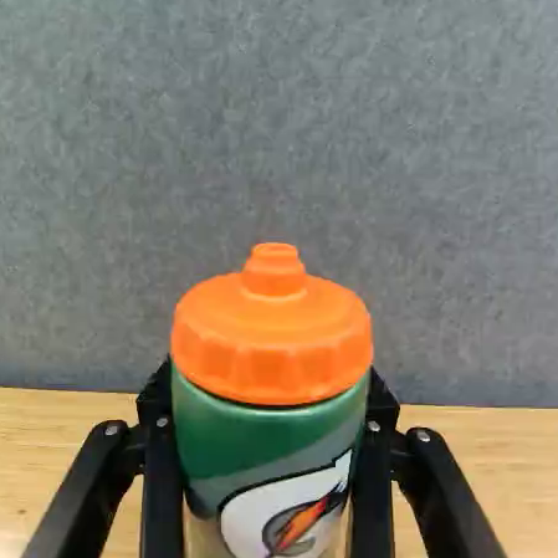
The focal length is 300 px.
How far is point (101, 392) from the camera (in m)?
0.363
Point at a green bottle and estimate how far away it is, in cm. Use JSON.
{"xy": [257, 438], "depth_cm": 8.0}
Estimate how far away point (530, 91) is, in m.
0.224
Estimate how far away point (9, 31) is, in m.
0.215
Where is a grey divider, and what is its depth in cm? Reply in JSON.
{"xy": [77, 152], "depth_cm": 25.2}
